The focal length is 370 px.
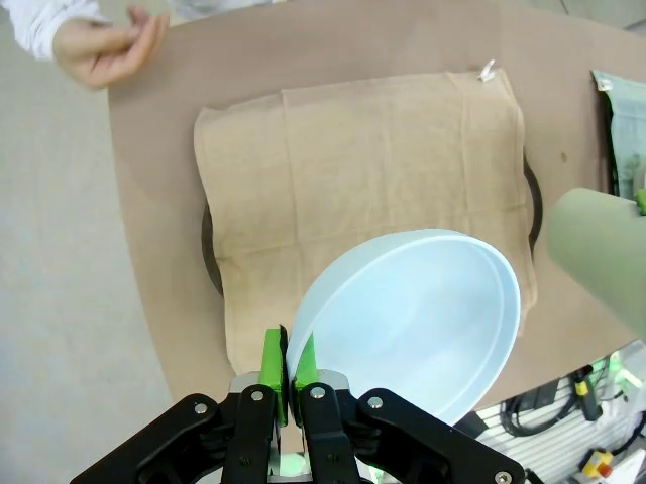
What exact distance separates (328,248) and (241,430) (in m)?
0.35

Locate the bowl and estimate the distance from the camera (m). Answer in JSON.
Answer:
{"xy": [414, 321], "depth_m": 0.168}

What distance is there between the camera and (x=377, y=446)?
9.9 centimetres

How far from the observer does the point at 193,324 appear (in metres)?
0.44

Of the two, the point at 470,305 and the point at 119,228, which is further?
the point at 119,228

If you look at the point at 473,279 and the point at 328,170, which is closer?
the point at 473,279

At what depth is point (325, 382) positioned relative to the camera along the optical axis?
0.388 feet

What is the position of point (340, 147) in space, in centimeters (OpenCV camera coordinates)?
(2.3, -11.6, 41.7)

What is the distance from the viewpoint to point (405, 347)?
17.3cm

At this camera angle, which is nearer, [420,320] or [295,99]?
[420,320]

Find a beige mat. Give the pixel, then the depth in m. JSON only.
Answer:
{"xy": [363, 180], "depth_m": 0.424}

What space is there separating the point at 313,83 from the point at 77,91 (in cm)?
128.6

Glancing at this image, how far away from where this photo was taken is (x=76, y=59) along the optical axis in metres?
0.26

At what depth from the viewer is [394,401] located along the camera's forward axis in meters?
0.10

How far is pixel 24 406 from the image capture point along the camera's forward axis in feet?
4.23

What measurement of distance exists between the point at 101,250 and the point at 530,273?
1.38 m

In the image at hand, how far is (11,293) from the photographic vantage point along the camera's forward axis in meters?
1.22

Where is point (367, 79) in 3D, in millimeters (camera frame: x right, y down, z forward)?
(57, -204, 411)

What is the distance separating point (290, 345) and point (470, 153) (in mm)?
393
